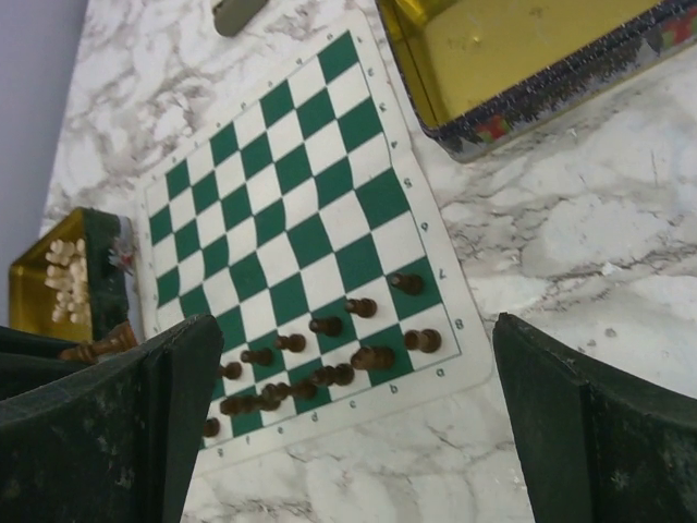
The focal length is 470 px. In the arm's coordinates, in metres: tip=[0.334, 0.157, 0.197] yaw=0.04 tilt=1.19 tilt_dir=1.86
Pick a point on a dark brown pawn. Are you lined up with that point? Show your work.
Dark brown pawn: at (370, 359)
Where the gripper would land if it went straight down: (514, 354)
Offset right in the image ≈ -0.088 m
Offset up in the image ≈ 0.000 m
Image right, in the arm's axes = (cos(yaw), sin(yaw)) = (cos(0.04), sin(0.04)) = (0.999, 0.040)
Image up, in the arm's axes = (-sin(yaw), cos(yaw)) = (-0.040, 0.999)
Move = offset right × image right + offset up × image up = -0.088 × (0.999, 0.040) + 0.000 × (-0.040, 0.999) = (-0.088, -0.004) m
Target = tip + move = (0.334, 0.157) + (-0.088, -0.004) = (0.246, 0.153) m
Length of the move = √((-0.088)² + (-0.004)²) = 0.088 m
Lined up (within 0.02 m)? 0.088 ≥ 0.02, so no
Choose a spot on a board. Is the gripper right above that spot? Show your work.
Board: at (290, 213)
Where the gripper would land if it went straight down: (514, 354)
Offset right in the image ≈ -0.183 m
Offset up in the image ≈ 0.129 m
Image right, in the arm's axes = (cos(yaw), sin(yaw)) = (cos(0.04), sin(0.04)) = (0.999, 0.040)
Image up, in the arm's axes = (-sin(yaw), cos(yaw)) = (-0.040, 0.999)
Move = offset right × image right + offset up × image up = -0.183 × (0.999, 0.040) + 0.129 × (-0.040, 0.999) = (-0.188, 0.122) m
Target = tip + move = (0.334, 0.157) + (-0.188, 0.122) = (0.146, 0.279) m
Length of the move = √((-0.188)² + 0.122²) = 0.224 m
Lined up (within 0.02 m)? 0.224 ≥ 0.02, so no
